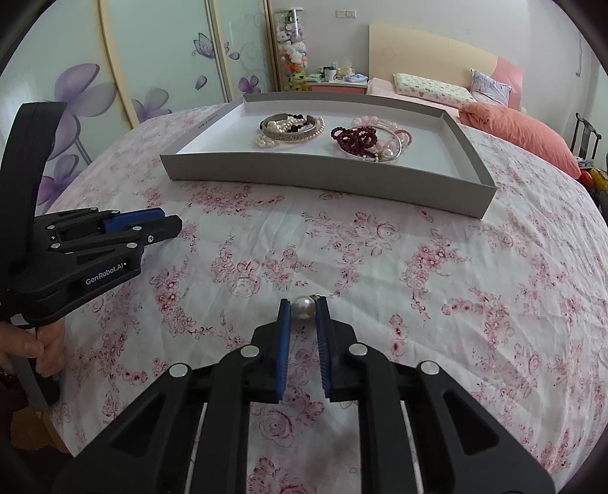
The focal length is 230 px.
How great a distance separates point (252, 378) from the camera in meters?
0.065

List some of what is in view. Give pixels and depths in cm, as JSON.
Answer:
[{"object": "pearl earring", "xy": [303, 307], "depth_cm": 12.0}]

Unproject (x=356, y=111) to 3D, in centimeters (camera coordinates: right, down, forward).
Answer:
(7.6, -19.6, 29.3)

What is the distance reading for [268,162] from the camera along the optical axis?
0.592ft

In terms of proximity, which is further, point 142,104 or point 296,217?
point 142,104

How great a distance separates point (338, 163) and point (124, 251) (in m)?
0.152

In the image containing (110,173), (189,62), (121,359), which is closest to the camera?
(121,359)

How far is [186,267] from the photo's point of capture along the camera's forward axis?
0.496 feet

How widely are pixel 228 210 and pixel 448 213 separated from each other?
18.3 cm

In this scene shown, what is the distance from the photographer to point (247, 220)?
0.576ft

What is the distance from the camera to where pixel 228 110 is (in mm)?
299

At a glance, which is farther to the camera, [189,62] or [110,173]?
[189,62]

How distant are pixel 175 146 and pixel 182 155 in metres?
0.047

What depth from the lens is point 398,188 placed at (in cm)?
16.5

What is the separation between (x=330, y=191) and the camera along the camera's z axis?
0.190 m

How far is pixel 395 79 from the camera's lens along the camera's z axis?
138.2 cm

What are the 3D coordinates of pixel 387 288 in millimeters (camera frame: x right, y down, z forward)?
(50, 25, 131)

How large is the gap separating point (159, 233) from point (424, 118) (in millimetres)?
350
